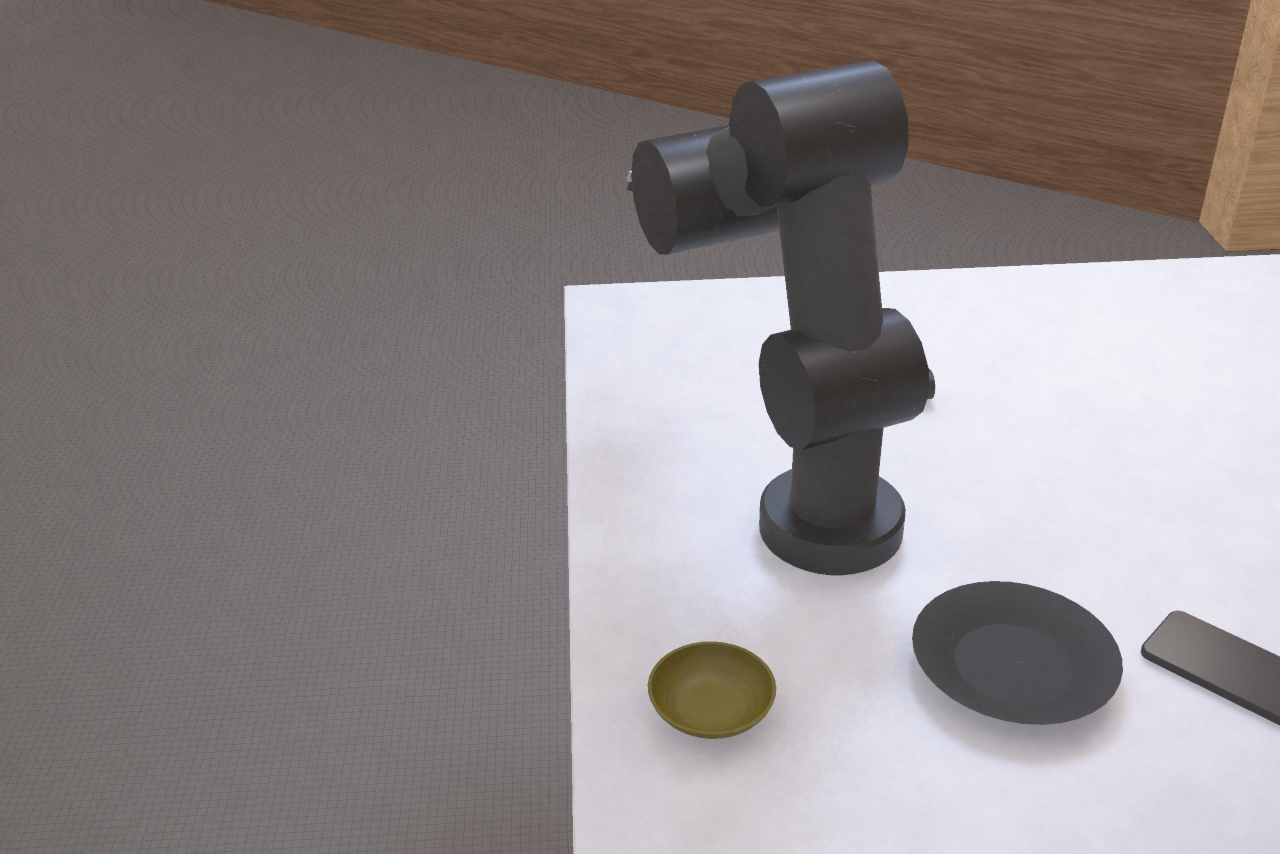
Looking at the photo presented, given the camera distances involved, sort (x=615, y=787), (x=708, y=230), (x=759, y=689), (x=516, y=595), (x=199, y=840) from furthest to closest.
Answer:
1. (x=516, y=595)
2. (x=199, y=840)
3. (x=708, y=230)
4. (x=759, y=689)
5. (x=615, y=787)

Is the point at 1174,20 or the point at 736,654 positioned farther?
the point at 1174,20

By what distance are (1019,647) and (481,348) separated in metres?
1.880

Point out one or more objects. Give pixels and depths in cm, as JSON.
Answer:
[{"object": "plate", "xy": [1017, 652], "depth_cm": 113.3}]

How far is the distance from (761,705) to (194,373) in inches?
80.14

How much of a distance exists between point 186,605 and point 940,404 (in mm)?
1343

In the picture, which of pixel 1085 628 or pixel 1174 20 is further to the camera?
pixel 1174 20

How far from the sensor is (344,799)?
1.856 metres

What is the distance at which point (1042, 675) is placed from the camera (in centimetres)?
111.0

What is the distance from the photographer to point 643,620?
3.874 feet

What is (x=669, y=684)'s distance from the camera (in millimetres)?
1102

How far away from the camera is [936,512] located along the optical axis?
4.263ft

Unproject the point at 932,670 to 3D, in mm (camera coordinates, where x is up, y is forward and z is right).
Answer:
(-200, 1098, 240)

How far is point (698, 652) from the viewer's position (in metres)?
1.119

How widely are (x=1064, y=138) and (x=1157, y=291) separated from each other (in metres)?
1.861

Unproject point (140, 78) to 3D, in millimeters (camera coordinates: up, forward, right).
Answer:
(1125, 4310, -1612)

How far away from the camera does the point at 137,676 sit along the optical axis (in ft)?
6.770

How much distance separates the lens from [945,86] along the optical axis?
349.0 centimetres
